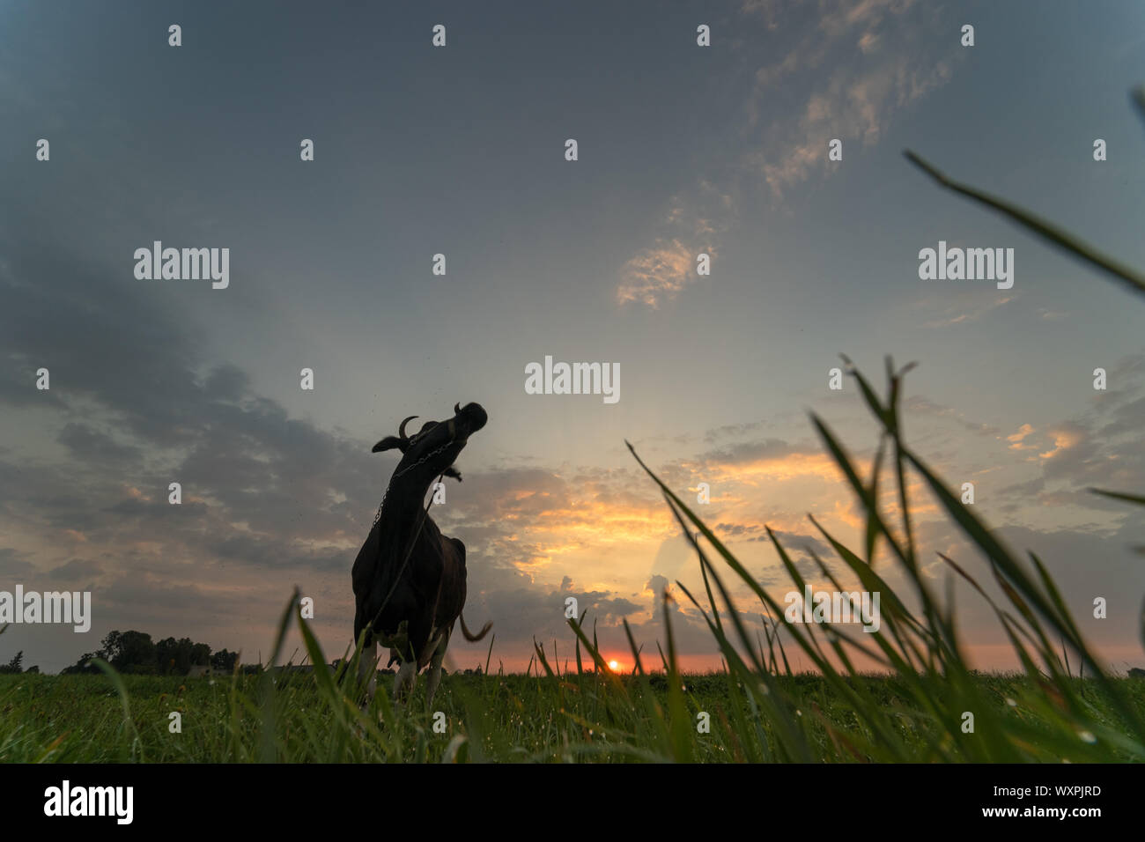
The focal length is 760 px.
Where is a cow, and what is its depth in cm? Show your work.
Position in the image: (413, 559)
Opposite edges: (395, 697), (432, 422)
Size in pixels = √((432 − 395)² + (697 − 422)²) = 277 px
Real size ≈ 170.0 cm
Depth = focal length × real size / size in pixels = 760 × 170.0 / 277 = 466.4 cm
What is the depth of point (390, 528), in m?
4.679
